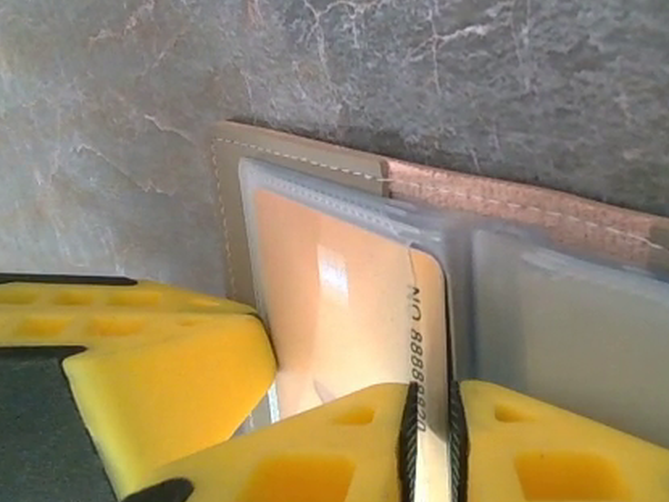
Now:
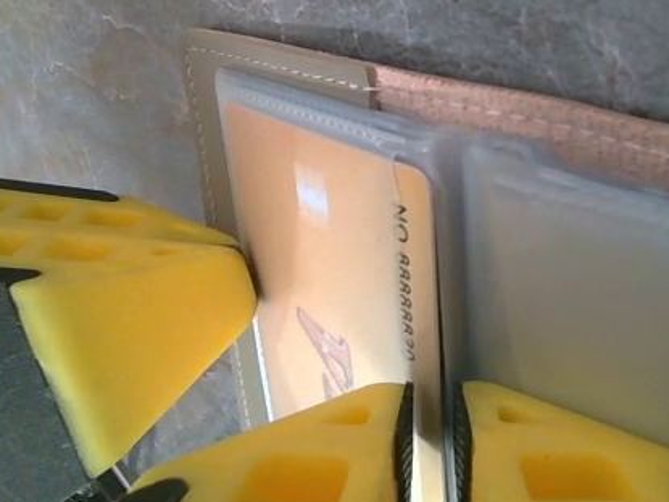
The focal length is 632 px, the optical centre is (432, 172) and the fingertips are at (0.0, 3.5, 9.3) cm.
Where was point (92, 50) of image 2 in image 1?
[129, 143]
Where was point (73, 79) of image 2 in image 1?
[102, 164]
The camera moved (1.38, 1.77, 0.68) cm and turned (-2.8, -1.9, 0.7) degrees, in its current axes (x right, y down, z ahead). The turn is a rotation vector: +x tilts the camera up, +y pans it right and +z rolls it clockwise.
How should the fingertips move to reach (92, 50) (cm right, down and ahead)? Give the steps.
In image 1: (129, 143)
Lens distortion: small
Without the rotation = (129, 143) rotated by (2.8, 1.9, -0.7) degrees = (153, 116)
Shift in y = 116 − 50 = 66 px
Pixels from centre = 116 − 172 = -56 px
Depth = (focal length × move down − pixels from centre × move ahead) / shift = (632 × 1.77 − (-56) × 0.68) / 66 = (1118.64 − (-38.08)) / 66 = 1156.72 / 66 = 17.5 cm
Right of the camera = (x − centre x) × depth / focal length = (92 − 432) × 17.5 / 632 = -9.4 cm
Down from the camera = (y − centre y) × depth / focal length = (50 − 172) × 17.5 / 632 = -3.4 cm
Offset = (right, down, depth) − fingertips = (-9.4, -3.4, 17.5) − (0.0, 3.5, 9.3) = (-9.4, -6.9, 8.2) cm
Between the fingers? no
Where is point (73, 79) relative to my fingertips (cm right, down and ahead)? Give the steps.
In image 1: (102, 164)
Lens distortion: small
Without the rotation = (102, 164) rotated by (2.8, 1.9, -0.7) degrees = (127, 137)
Shift in y = 137 − 79 = 58 px
Pixels from centre = 137 − 172 = -35 px
Depth = (focal length × move down − pixels from centre × move ahead) / shift = (632 × 1.77 − (-35) × 0.68) / 58 = (1118.64 − (-23.8)) / 58 = 1142.44 / 58 = 19.7 cm
Right of the camera = (x − centre x) × depth / focal length = (73 − 432) × 19.7 / 632 = -11.2 cm
Down from the camera = (y − centre y) × depth / focal length = (79 − 172) × 19.7 / 632 = -2.9 cm
Offset = (right, down, depth) − fingertips = (-11.2, -2.9, 19.7) − (0.0, 3.5, 9.3) = (-11.2, -6.4, 10.4) cm
Between the fingers? no
